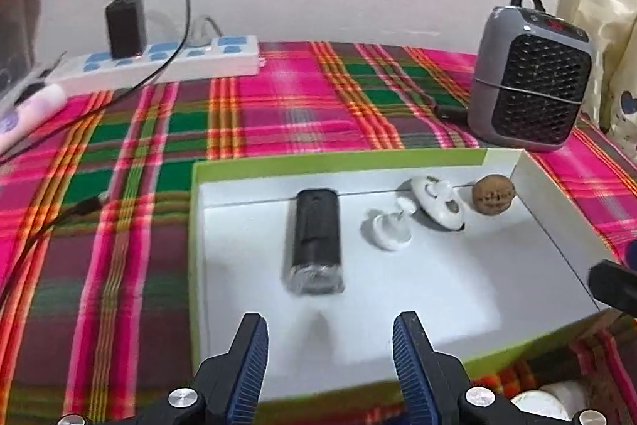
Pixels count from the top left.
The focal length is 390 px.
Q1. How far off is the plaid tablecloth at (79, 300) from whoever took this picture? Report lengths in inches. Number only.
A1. 7.0

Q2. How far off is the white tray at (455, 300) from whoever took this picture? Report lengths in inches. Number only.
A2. 8.1

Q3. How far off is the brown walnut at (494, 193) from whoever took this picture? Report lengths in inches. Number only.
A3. 9.7

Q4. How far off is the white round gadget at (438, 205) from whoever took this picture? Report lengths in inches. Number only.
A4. 9.1

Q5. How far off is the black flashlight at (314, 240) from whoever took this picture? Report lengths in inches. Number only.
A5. 7.8

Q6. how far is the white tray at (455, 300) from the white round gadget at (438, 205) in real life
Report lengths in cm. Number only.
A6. 6.0

